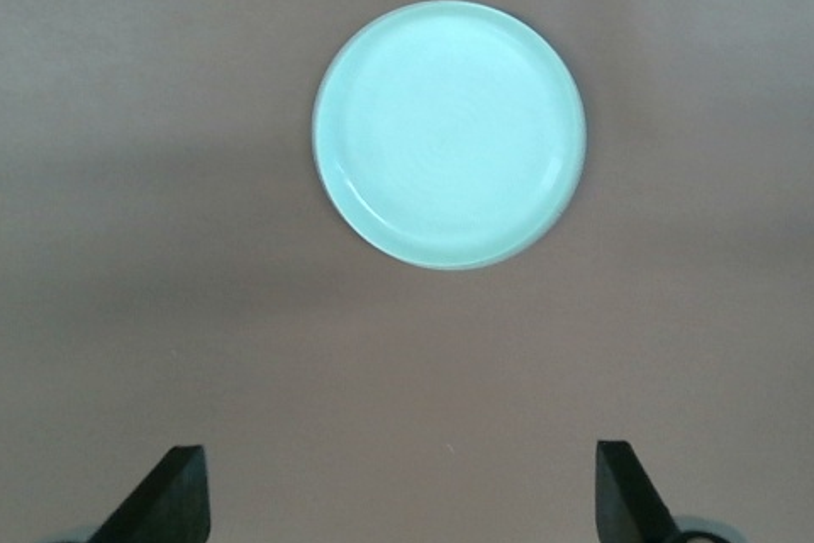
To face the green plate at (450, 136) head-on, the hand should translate 1.3 cm right and 8.5 cm up.
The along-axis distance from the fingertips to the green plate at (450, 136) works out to 30.8 cm.
